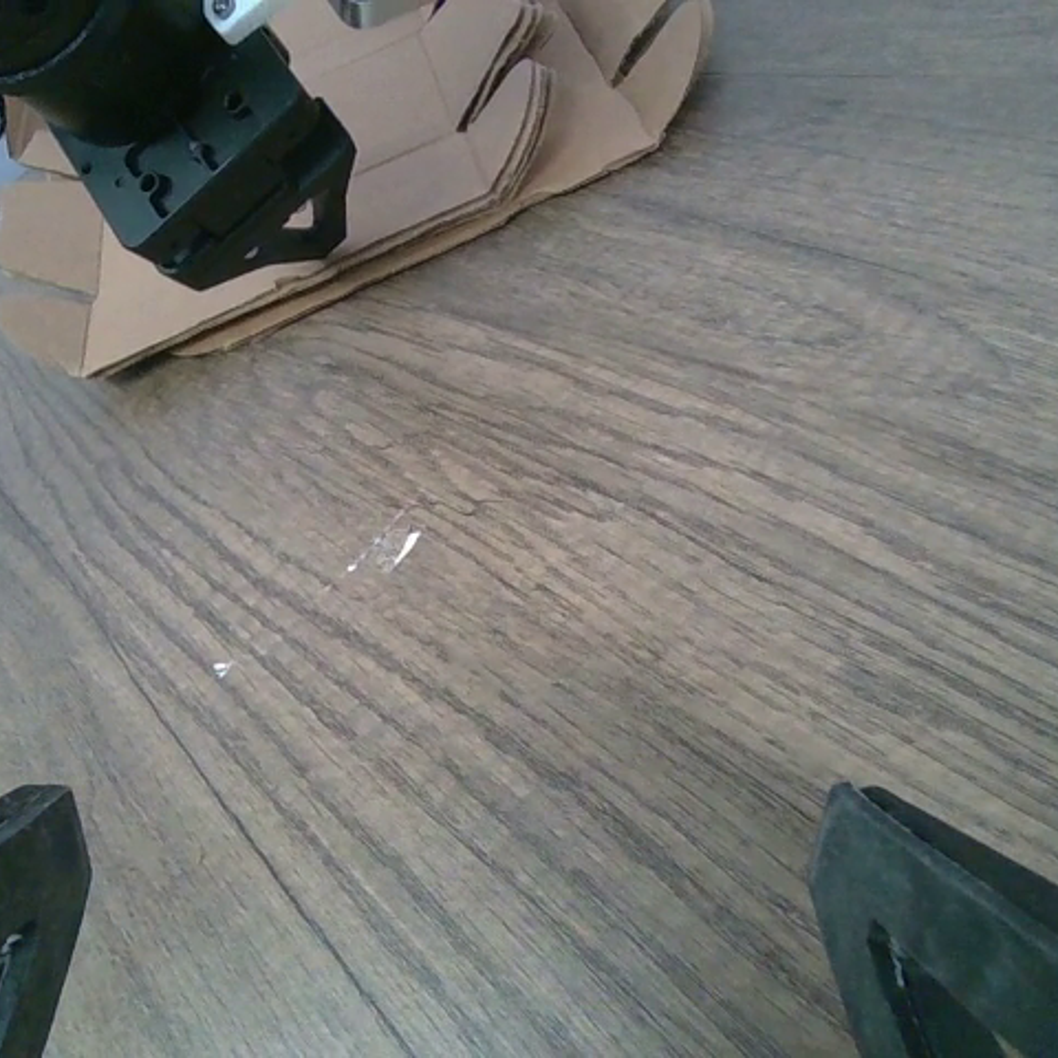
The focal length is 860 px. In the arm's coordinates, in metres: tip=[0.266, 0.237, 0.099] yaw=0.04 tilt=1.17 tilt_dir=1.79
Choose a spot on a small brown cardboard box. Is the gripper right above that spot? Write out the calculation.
Small brown cardboard box: at (486, 109)
Where the gripper would land: (631, 997)
Offset right in the image ≈ -0.008 m
Offset up in the image ≈ 0.302 m
Image right, in the arm's axes = (cos(yaw), sin(yaw)) = (cos(0.04), sin(0.04)) = (0.999, 0.040)
Image up, in the arm's axes = (-sin(yaw), cos(yaw)) = (-0.040, 0.999)
Move = offset right × image right + offset up × image up = -0.008 × (0.999, 0.040) + 0.302 × (-0.040, 0.999) = (-0.020, 0.301) m
Goal = tip + move = (0.266, 0.237) + (-0.020, 0.301) = (0.246, 0.538) m
Length of the move = √((-0.020)² + 0.301²) = 0.302 m
Lined up (within 0.02 m)? 0.302 ≥ 0.02, so no
